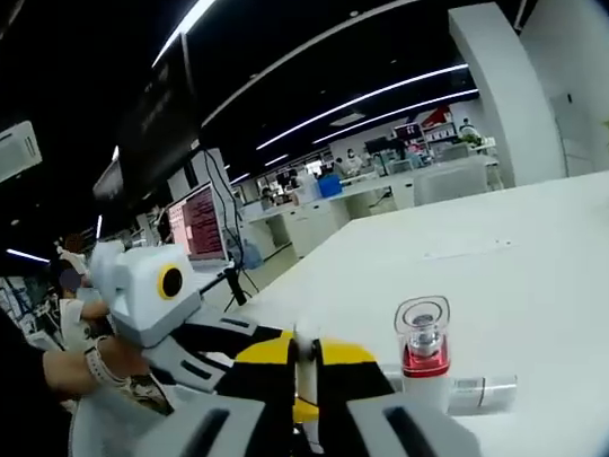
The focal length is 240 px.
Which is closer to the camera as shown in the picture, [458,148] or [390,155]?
[458,148]

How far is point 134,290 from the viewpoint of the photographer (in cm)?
12.5

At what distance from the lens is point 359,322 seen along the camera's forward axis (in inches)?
16.01

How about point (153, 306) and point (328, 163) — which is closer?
point (153, 306)

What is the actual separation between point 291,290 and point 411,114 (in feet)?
17.435

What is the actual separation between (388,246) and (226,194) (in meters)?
3.964

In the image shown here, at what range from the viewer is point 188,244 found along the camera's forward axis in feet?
2.395

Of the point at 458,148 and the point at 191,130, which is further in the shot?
the point at 458,148

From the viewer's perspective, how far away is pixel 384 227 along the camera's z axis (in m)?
0.935

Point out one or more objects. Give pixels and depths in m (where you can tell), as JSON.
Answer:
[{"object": "lit monitor", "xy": [200, 225], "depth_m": 0.668}, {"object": "tube", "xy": [479, 389], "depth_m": 0.148}, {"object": "clear-capped bottle", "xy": [423, 346]}]

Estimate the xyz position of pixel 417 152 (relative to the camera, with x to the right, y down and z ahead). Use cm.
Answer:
(170.4, -115.1, 317.7)

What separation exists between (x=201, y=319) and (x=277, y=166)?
5280 mm

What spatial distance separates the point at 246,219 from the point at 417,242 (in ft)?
11.332

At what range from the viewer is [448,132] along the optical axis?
164.25 inches

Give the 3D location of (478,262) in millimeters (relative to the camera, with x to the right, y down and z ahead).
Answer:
(378, 72, 411)

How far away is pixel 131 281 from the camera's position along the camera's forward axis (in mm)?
126

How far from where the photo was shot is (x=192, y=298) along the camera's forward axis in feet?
0.584

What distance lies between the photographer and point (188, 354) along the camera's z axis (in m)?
0.138
